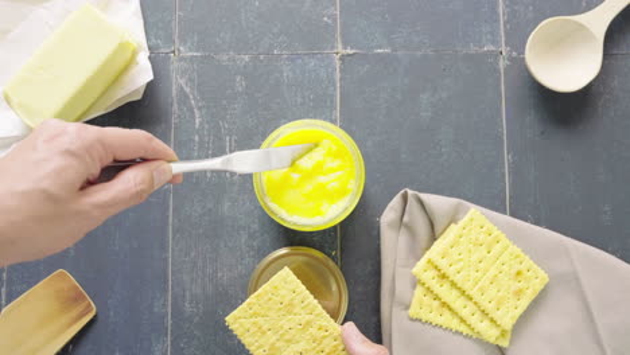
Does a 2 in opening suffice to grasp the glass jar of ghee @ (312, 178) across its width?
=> nope
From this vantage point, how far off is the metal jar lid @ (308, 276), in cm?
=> 79.3 cm
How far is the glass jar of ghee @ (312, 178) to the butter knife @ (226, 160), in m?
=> 0.089 m
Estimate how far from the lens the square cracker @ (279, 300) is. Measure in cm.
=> 75.3 cm
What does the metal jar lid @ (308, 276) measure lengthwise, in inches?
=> 3.0 in
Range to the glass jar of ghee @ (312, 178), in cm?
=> 75.2 cm
